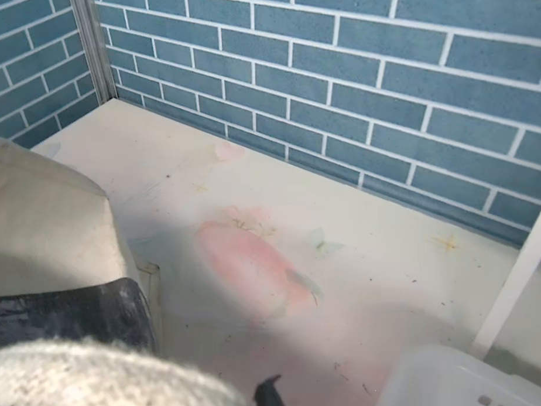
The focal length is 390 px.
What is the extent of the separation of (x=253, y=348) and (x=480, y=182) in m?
0.338

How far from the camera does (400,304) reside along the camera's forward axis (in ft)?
1.538

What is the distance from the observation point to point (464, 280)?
496mm

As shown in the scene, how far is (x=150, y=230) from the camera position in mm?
533

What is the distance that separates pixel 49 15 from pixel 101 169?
308 mm

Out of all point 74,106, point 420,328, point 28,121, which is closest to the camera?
point 420,328

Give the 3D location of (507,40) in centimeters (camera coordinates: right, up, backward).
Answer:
(23.2, 15.5, -43.5)

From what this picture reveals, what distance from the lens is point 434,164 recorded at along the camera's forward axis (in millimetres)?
551

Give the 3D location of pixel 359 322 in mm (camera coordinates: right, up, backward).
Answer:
(89, -117, -450)

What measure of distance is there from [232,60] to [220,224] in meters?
0.253

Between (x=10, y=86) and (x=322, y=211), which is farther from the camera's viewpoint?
(x=10, y=86)

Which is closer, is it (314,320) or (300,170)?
(314,320)

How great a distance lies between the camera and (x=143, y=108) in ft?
2.644

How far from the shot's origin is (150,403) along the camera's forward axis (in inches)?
2.82

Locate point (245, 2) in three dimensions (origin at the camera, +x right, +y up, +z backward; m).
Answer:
(-0.037, 0.266, -0.550)

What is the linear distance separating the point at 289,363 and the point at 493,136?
330mm

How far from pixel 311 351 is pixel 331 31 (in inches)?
14.12

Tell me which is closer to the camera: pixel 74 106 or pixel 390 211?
pixel 390 211

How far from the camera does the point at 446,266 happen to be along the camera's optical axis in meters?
0.509

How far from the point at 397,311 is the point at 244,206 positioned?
0.226m

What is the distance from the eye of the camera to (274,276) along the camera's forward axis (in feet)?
1.601

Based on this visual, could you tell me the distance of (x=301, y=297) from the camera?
18.45 inches

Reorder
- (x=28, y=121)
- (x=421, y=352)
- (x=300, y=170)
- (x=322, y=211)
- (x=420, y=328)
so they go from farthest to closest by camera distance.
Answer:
(x=28, y=121) → (x=300, y=170) → (x=322, y=211) → (x=420, y=328) → (x=421, y=352)
